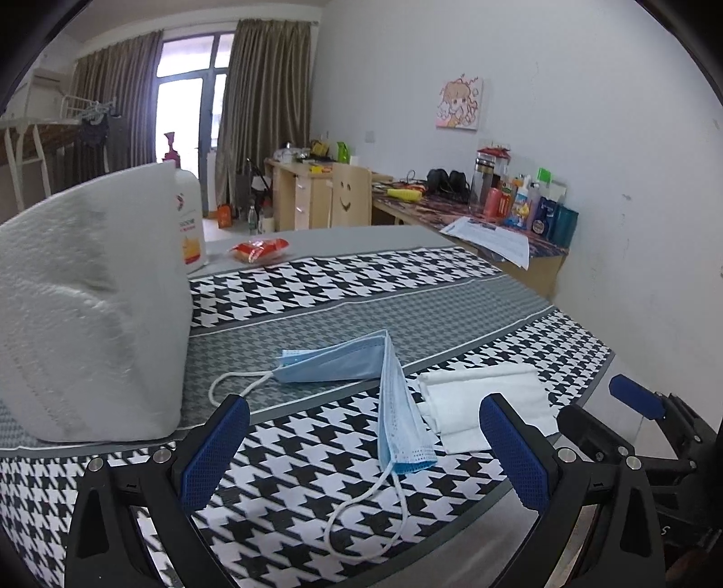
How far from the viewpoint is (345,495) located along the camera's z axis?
0.136 metres

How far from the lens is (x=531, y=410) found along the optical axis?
19.2 cm

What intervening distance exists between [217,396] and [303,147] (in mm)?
3596

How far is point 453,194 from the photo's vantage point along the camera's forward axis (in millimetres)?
1050

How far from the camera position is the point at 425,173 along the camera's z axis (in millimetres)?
1392

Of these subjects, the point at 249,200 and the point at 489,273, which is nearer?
the point at 489,273

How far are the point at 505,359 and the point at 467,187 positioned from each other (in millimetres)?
1090

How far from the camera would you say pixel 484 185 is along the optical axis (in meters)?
0.906

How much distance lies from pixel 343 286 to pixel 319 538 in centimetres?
27.0

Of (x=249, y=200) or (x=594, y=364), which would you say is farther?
(x=249, y=200)

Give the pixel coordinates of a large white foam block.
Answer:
(86, 316)

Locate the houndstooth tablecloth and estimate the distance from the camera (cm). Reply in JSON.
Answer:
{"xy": [362, 280], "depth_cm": 35.6}

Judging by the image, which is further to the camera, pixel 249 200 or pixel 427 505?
pixel 249 200

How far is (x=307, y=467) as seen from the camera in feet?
0.488

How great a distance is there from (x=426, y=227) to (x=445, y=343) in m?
0.483

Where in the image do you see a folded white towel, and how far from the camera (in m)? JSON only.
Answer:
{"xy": [460, 402], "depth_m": 0.190}

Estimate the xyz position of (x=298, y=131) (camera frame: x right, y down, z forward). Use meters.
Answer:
(-0.809, -2.278, 2.850)

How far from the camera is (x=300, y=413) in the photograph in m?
0.181

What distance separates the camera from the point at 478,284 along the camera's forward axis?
38.6cm

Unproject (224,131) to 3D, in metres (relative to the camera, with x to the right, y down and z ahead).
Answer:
(-1.652, -2.181, 2.465)
